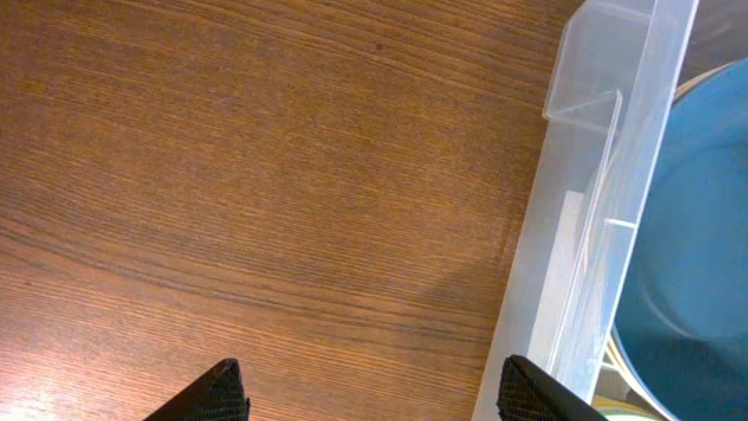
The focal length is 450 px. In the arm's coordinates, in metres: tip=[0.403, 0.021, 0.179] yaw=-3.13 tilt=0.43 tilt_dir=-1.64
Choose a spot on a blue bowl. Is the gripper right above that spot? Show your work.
Blue bowl: pixel (719, 302)
Going straight down, the gripper lands at: (364, 267)
Error right in the picture ≈ 0.213 m
Error up in the picture ≈ -0.016 m
Picture right, in the arm's axes = (cos(yaw), sin(yaw)) = (cos(-3.13), sin(-3.13)) = (-1.000, -0.012)
Picture up, in the arm's axes = (-sin(yaw), cos(yaw)) = (0.012, -1.000)
Move = error right * picture right + error up * picture up = 0.213 * (-1.000, -0.012) + (-0.016) * (0.012, -1.000) = (-0.213, 0.013) m
Target = tip + move = (0.403, 0.021) + (-0.213, 0.013) = (0.190, 0.034) m
Length of the move = sqrt((-0.213)^2 + 0.013^2) = 0.213 m
Lined up (within 0.02 m)? 0.213 >= 0.02, so no
